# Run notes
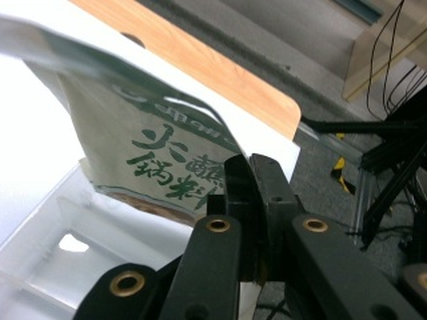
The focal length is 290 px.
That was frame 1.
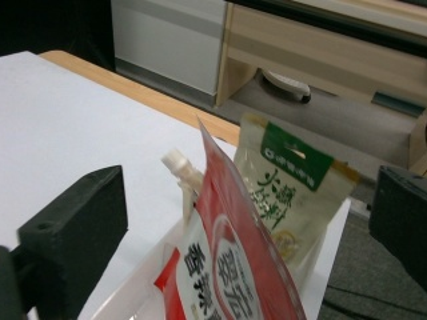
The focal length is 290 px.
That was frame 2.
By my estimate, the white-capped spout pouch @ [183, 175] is 9 inches from the camera.
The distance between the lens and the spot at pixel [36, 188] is 16 inches.
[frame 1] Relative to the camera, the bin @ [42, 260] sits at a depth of 9 inches.
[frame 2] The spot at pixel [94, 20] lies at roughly 60 inches from the camera.
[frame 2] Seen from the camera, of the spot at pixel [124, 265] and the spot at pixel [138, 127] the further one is the spot at pixel [138, 127].
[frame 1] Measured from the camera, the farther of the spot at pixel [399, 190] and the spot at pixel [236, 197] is the spot at pixel [399, 190].
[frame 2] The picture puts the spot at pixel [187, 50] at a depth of 65 inches.
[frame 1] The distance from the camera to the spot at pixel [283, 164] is 13 inches.
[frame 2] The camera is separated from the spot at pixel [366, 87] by 51 inches.
